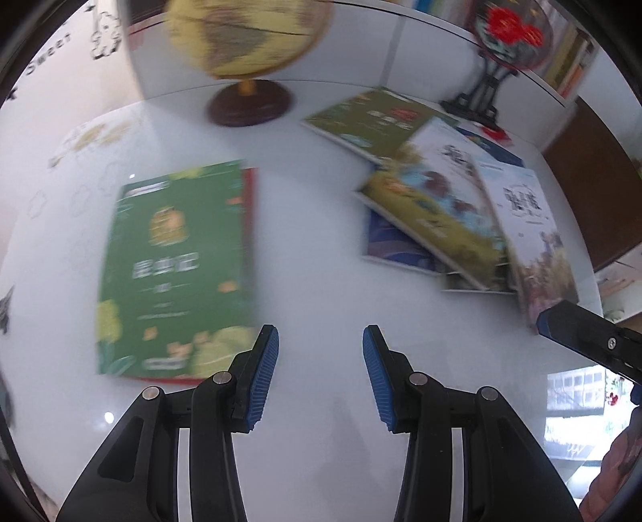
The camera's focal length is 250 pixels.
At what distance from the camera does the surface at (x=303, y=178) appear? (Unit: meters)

0.256 meters

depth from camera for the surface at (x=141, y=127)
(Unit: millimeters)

283 millimeters

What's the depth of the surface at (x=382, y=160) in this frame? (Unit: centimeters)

26.1 centimeters

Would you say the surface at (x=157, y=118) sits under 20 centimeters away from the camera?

No

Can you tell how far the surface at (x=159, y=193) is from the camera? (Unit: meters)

0.222 meters

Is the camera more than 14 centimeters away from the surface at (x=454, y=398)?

No

